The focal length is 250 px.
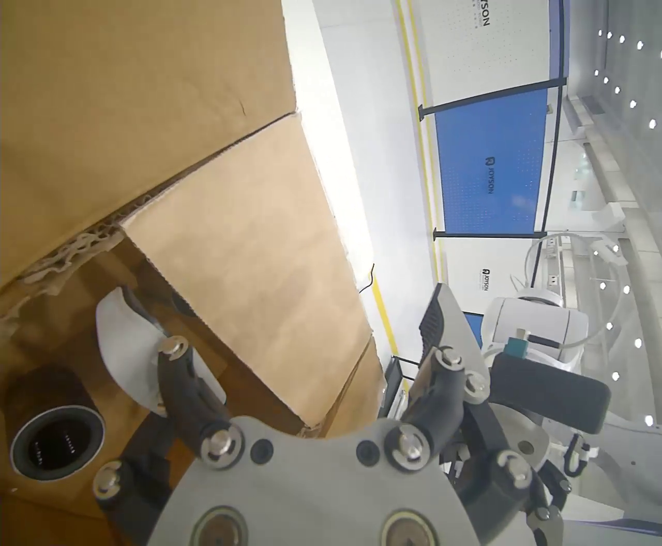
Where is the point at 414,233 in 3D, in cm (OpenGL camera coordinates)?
(104.6, 46.7, -263.2)

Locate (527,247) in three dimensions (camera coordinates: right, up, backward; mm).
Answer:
(2364, 333, -2663)

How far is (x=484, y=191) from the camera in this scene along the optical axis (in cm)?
245.9

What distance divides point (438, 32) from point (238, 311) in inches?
110.10

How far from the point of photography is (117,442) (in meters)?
0.216

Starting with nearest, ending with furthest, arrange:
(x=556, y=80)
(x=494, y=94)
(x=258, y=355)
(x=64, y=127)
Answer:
1. (x=64, y=127)
2. (x=258, y=355)
3. (x=556, y=80)
4. (x=494, y=94)

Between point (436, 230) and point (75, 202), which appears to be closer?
point (75, 202)

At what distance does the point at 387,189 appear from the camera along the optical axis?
208.9 cm

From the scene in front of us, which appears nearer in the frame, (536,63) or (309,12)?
(309,12)

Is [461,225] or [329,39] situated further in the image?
[461,225]

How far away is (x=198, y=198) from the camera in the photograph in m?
0.103

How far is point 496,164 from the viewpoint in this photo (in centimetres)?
222.8

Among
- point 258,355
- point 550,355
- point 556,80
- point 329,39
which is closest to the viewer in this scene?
point 258,355

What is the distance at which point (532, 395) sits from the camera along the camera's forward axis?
150 mm

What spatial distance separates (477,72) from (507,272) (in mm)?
2223

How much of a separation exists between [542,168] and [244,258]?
9.647 feet

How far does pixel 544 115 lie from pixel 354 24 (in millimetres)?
1613

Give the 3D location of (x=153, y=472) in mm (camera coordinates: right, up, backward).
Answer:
(-51, -61, -73)

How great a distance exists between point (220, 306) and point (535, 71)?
2.736 metres

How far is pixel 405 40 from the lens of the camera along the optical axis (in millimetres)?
1974

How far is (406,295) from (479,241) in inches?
47.27

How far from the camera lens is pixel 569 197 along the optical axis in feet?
9.602

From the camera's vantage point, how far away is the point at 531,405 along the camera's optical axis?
0.492 feet
